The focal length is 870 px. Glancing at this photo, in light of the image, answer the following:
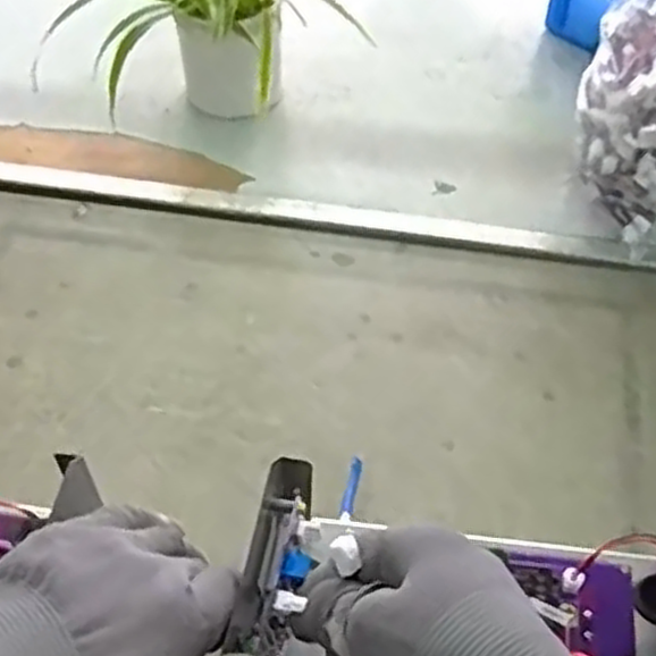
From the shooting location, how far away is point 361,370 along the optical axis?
25.70 inches

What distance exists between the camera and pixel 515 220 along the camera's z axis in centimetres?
75.1

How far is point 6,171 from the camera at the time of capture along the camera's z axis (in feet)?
2.622

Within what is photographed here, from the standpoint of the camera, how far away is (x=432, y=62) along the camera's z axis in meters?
0.879

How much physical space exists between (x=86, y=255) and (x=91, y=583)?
1.530 ft

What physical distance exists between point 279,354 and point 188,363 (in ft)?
0.229

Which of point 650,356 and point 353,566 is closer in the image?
point 353,566

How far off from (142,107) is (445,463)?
45.6cm

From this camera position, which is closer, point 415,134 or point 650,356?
point 650,356

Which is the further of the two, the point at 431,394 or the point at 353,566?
the point at 431,394

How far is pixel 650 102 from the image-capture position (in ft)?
2.207

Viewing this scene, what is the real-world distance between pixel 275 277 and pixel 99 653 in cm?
46.3

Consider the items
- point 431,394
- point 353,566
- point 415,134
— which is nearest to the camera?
point 353,566

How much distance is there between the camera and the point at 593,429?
622 millimetres

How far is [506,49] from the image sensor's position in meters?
0.921

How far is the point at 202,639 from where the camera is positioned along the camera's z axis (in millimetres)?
304

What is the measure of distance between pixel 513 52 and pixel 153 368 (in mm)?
514

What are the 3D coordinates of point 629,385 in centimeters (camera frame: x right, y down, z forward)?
(22.2, 4.3, 64.4)

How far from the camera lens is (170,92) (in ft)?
2.813

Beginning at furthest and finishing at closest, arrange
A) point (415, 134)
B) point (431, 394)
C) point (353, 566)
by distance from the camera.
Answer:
point (415, 134), point (431, 394), point (353, 566)

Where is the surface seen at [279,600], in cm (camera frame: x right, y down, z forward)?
(-2.0, 11.1, 34.3)

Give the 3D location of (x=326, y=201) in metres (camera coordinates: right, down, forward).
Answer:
(-0.002, -0.107, 0.762)

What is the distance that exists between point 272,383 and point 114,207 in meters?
0.231
